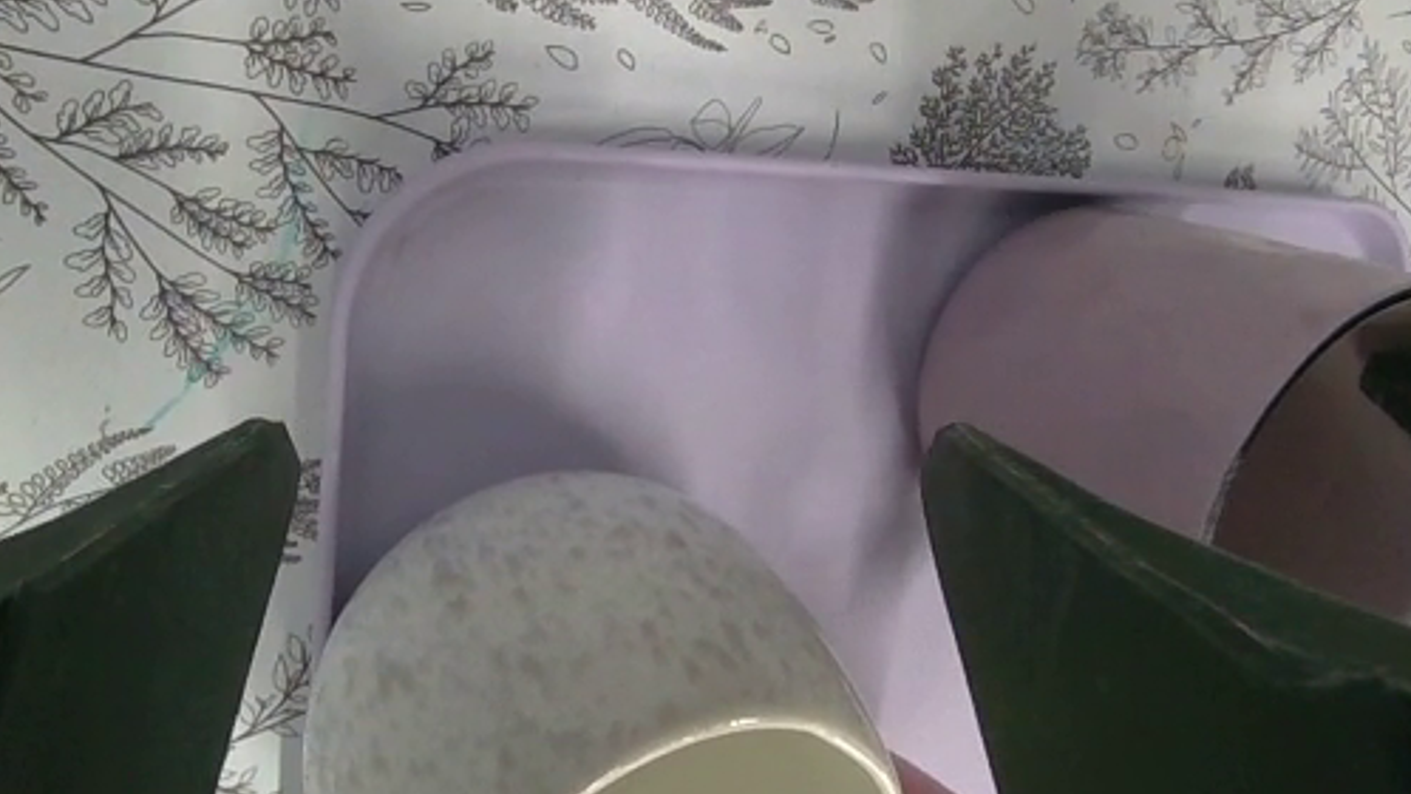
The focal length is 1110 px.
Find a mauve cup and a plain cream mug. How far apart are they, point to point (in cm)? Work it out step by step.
Mauve cup: at (1171, 364), depth ≈ 20.0 cm
Plain cream mug: at (599, 755), depth ≈ 14.8 cm
Difference in the image plane ≈ 11.5 cm
Depth difference = 20.0 − 14.8 = 5.2 cm
Straight-line distance = √(difference in the image plane² + depth difference²) = √(11.5² + 5.2²) = 12.6 cm
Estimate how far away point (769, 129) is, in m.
0.232
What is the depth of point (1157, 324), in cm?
20.8
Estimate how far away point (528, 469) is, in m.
0.229
